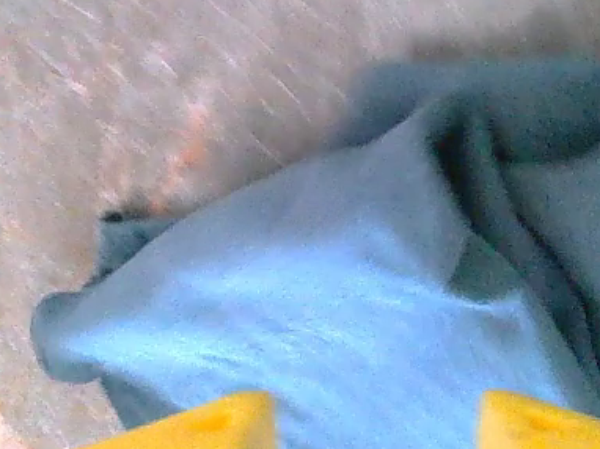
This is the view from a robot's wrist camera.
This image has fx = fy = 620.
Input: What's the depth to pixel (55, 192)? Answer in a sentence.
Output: From where the picture was taken, pixel (55, 192) is about 0.289 meters away.
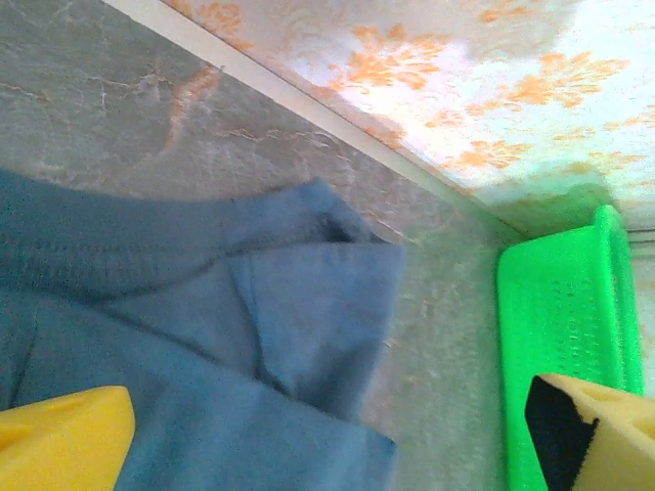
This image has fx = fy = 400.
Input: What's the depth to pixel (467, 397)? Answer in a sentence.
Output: From where the picture was taken, pixel (467, 397) is about 0.330 meters away.
